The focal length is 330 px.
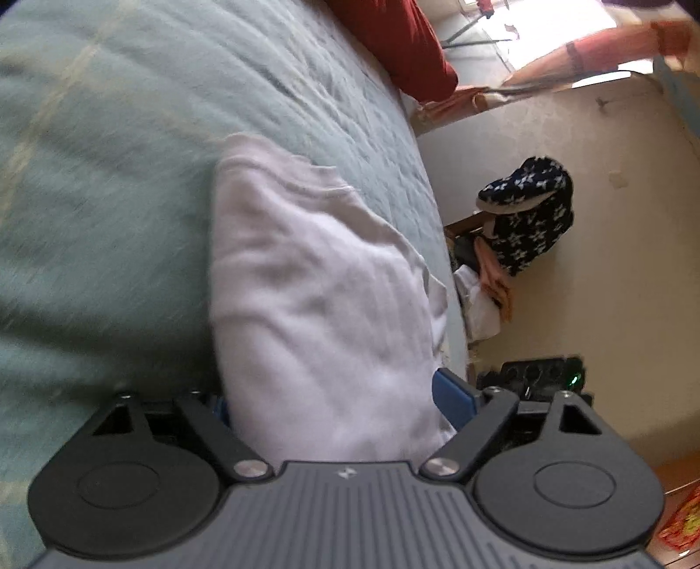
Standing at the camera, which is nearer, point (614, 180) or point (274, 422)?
point (274, 422)

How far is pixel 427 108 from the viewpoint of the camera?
5.607 feet

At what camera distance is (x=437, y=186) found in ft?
5.249

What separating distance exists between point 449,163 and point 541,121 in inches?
23.00

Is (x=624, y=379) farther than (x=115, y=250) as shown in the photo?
Yes

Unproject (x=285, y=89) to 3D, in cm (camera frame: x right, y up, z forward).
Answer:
(-4.9, 16.2, 21.5)

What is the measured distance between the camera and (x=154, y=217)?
108 mm

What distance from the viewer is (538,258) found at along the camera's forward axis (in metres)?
1.287

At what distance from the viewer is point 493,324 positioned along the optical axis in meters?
1.060

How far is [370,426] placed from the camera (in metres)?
0.152

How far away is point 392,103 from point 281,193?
517mm

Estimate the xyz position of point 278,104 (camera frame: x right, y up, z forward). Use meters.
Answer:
(-0.050, 0.136, 0.200)

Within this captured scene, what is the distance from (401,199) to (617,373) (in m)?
1.368

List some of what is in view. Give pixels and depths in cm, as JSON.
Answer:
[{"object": "pale green quilted bedspread", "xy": [109, 196], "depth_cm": 9.1}, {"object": "dark star-patterned cloth", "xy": [530, 214], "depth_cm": 102.2}, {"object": "folded white garment", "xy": [314, 298], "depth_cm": 14.0}, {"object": "red pillow", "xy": [402, 47], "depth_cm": 55.0}]

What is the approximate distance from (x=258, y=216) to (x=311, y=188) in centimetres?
4.9

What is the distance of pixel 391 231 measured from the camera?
9.09 inches

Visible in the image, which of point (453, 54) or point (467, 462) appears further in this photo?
point (453, 54)

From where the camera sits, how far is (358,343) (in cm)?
16.3
